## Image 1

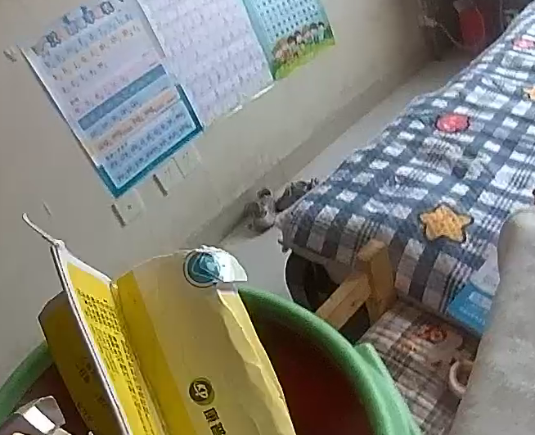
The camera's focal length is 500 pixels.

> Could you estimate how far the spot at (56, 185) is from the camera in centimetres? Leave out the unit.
136.6
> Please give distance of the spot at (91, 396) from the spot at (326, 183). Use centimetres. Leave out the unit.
91.2
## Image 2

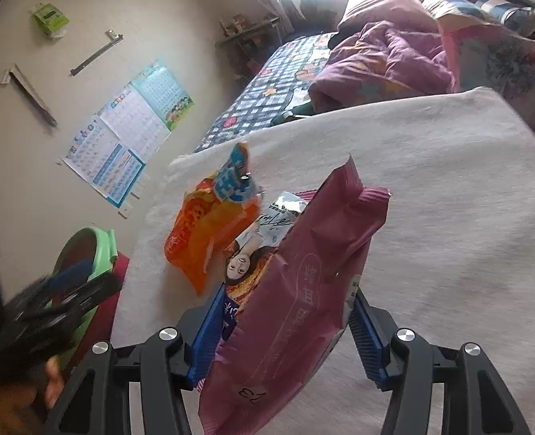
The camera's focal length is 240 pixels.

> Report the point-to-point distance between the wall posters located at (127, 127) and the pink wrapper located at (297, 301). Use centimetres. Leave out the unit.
185.2
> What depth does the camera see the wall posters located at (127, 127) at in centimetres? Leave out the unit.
146.3
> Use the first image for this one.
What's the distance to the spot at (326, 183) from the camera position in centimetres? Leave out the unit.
99.4
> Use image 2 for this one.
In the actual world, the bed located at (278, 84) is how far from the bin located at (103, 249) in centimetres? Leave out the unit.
126.5
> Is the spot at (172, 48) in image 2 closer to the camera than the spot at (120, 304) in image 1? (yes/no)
No.
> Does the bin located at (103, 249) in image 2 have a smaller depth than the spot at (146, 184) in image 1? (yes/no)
Yes.
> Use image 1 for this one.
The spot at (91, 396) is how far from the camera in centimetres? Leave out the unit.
10.1
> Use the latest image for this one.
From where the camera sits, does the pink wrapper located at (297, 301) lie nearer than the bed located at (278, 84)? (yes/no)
Yes.
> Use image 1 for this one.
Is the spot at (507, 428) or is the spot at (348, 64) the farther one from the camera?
spot at (348, 64)
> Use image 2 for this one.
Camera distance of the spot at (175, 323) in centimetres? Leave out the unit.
21.3
